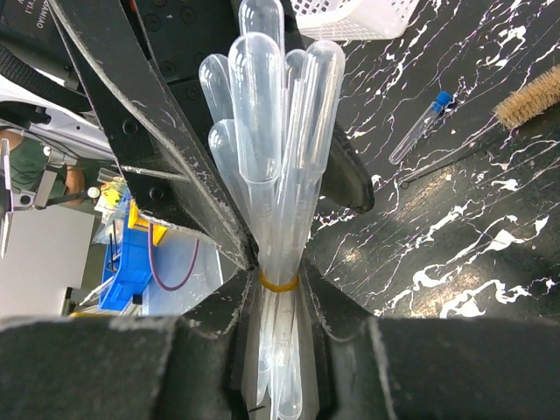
Weighing the tan bristle brush seen at column 529, row 97 against the spot at pixel column 140, row 94 for camera distance, the nearer is the spot at pixel column 140, row 94.
For the spot at pixel column 185, row 56 versus the spot at pixel column 89, row 247, the deeper object is the spot at pixel column 89, row 247.
The distance from the camera to the spot at pixel column 242, row 400 is 2.5 inches.
From the lens, the spot at pixel column 215, row 306 is about 3.4 inches away.
Along the camera's viewing axis, the spot at pixel column 293, row 170 is 4.2 inches out.
The z-distance from the camera to the spot at pixel column 332, row 22 is 15.1 inches.
The Euclidean distance from the tan bristle brush seen at column 529, row 97 to the spot at pixel column 242, row 400 measures 12.6 inches.
